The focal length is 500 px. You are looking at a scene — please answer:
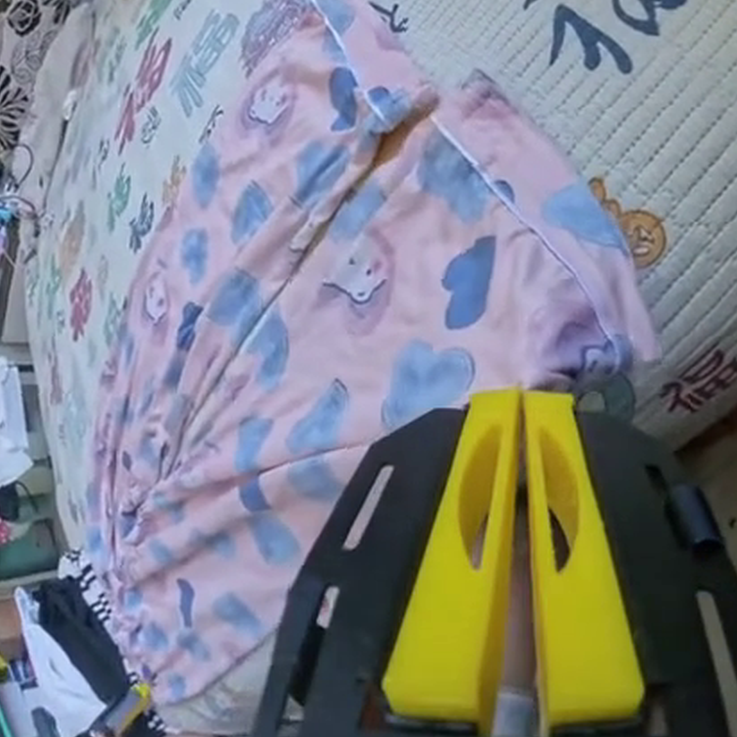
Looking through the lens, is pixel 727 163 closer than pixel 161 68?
Yes

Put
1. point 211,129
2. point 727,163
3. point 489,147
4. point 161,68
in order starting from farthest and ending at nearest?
point 161,68 > point 211,129 > point 489,147 > point 727,163

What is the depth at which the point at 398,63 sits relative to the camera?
324 millimetres

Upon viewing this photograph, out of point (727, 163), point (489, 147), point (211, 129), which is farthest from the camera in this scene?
point (211, 129)

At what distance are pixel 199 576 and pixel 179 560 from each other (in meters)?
0.050

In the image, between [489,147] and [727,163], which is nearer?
[727,163]

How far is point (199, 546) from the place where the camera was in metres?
0.515

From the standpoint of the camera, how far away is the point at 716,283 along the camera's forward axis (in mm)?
200

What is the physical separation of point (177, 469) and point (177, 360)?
114 mm

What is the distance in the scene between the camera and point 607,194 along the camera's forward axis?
222 millimetres

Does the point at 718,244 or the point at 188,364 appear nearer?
the point at 718,244

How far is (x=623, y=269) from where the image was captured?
21.2cm

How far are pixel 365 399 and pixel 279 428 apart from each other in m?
0.099

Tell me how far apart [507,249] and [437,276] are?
0.048 m

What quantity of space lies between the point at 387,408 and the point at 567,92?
8.33 inches

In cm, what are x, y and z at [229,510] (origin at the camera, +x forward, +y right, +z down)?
(46.0, -13.3, 12.7)

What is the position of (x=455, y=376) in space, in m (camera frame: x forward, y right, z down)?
(0.273, 0.047, 0.004)

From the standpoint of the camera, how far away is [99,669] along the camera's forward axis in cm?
68.9

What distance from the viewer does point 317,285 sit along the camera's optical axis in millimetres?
366

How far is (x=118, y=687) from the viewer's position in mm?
688

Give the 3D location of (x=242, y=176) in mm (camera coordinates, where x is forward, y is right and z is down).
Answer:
(448, -121, -172)

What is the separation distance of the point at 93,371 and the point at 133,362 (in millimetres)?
195

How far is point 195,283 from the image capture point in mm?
500
